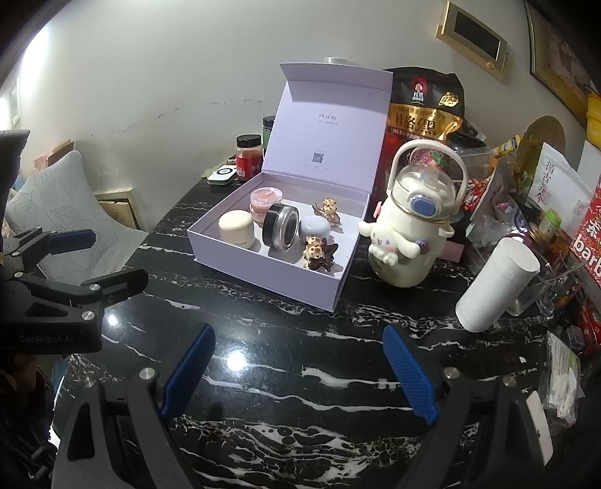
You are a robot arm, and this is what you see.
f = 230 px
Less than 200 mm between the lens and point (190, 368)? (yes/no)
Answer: Yes.
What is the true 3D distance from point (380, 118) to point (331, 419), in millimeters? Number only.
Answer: 469
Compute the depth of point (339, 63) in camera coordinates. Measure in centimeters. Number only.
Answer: 38.6
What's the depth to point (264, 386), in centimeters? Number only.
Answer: 21.3
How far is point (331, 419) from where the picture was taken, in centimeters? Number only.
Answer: 18.8
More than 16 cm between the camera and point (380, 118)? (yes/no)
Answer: Yes.
